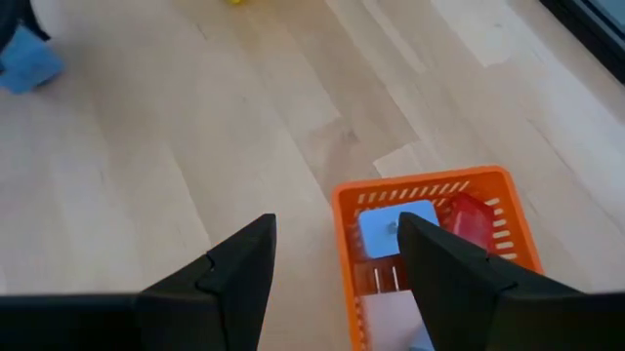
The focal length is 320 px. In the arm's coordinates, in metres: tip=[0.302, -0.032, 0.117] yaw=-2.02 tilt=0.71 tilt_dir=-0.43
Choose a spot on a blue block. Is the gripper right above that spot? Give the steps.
Blue block: at (31, 63)
Spot straight below the gripper: (329, 260)
Gap right in the picture ≈ -0.242 m
Gap up in the picture ≈ 0.154 m
Picture right, in the arm's axes = (cos(yaw), sin(yaw)) = (cos(-2.02), sin(-2.02)) = (-0.434, -0.901)
Picture up, in the arm's axes = (-sin(yaw), cos(yaw)) = (0.901, -0.434)
Move = gap right · picture right + gap up · picture up = -0.242 · (-0.434, -0.901) + 0.154 · (0.901, -0.434) = (0.244, 0.151) m
Goal = tip + move = (0.302, -0.032) + (0.244, 0.151) = (0.546, 0.119) m
Length of the move = √(0.244² + 0.151²) = 0.287 m
Lined up (within 0.02 m)? 0.287 ≥ 0.02, so no
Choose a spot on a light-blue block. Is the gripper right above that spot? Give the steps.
Light-blue block: at (376, 219)
Spot straight below the gripper: (329, 260)
Gap right in the picture ≈ 0.027 m
Gap up in the picture ≈ 0.018 m
Picture right, in the arm's axes = (cos(yaw), sin(yaw)) = (cos(-2.02), sin(-2.02)) = (-0.434, -0.901)
Picture up, in the arm's axes = (-sin(yaw), cos(yaw)) = (0.901, -0.434)
Move = gap right · picture right + gap up · picture up = 0.027 · (-0.434, -0.901) + 0.018 · (0.901, -0.434) = (0.005, -0.032) m
Goal = tip + move = (0.302, -0.032) + (0.005, -0.032) = (0.307, -0.064) m
Length of the move = √(0.005² + (-0.032)²) = 0.032 m
Lined up (within 0.02 m)? 0.032 ≥ 0.02, so no
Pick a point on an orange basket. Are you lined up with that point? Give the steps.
Orange basket: at (484, 181)
Spot straight below the gripper: (329, 260)
Gap right in the picture ≈ 0.099 m
Gap up in the picture ≈ 0.044 m
Picture right, in the arm's axes = (cos(yaw), sin(yaw)) = (cos(-2.02), sin(-2.02)) = (-0.434, -0.901)
Picture up, in the arm's axes = (-sin(yaw), cos(yaw)) = (0.901, -0.434)
Move = gap right · picture right + gap up · picture up = 0.099 · (-0.434, -0.901) + 0.044 · (0.901, -0.434) = (-0.003, -0.108) m
Goal = tip + move = (0.302, -0.032) + (-0.003, -0.108) = (0.299, -0.140) m
Length of the move = √((-0.003)² + (-0.108)²) = 0.108 m
Lined up (within 0.02 m)? 0.108 ≥ 0.02, so no
